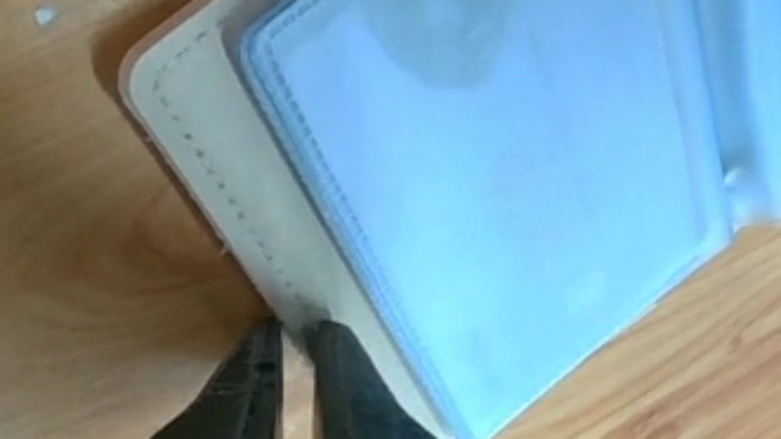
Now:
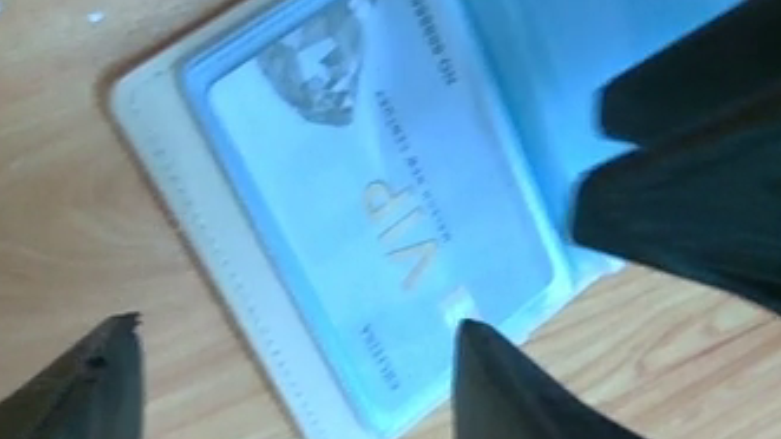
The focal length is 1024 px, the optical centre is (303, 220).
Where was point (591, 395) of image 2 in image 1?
[674, 381]
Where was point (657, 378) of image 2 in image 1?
[751, 350]
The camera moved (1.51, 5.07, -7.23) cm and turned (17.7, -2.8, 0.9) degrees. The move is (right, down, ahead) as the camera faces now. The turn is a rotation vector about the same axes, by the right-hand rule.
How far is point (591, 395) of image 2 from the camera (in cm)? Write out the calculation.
Same point in image 1: (674, 381)
Lens distortion: small
Without the rotation = (674, 381) rotated by (-17.7, 2.8, -0.9) degrees = (780, 734)
Disparity in y = 734 - 395 = 339 px
Pixels from centre = 734 - 220 = 514 px
Depth = (focal length * move down - pixels from centre * move ahead) / disparity = (1024 * 5.07 - 514 * (-7.23)) / 339 = (5191.68 - (-3716.22)) / 339 = 8907.9 / 339 = 26.3 cm
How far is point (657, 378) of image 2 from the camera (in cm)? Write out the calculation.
Same point in image 1: (751, 350)
Lens distortion: small
Without the rotation = (751, 350) rotated by (-17.7, 2.8, -0.9) degrees = (863, 695)
Disparity in y = 695 - 378 = 317 px
Pixels from centre = 695 - 220 = 475 px
Depth = (focal length * move down - pixels from centre * move ahead) / disparity = (1024 * 5.07 - 475 * (-7.23)) / 317 = (5191.68 - (-3434.25)) / 317 = 8625.93 / 317 = 27.2 cm
